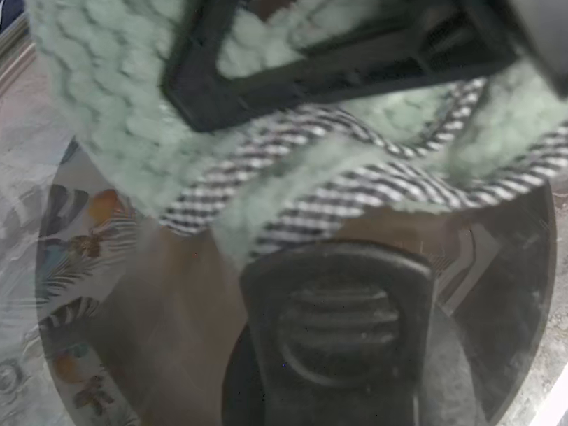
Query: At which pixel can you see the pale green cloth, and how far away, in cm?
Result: (111,23), 12 cm
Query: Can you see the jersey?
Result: No.
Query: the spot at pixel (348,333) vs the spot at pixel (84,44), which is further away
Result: The spot at pixel (84,44), it's more distant.
